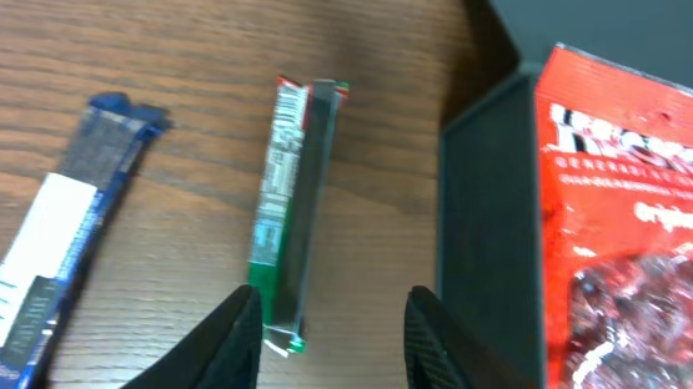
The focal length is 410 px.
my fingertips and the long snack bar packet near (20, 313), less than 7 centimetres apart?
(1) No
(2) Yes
1
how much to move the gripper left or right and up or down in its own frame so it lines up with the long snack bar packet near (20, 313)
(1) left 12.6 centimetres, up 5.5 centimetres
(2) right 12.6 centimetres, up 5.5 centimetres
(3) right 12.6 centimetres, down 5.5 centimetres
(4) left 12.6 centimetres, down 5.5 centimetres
4
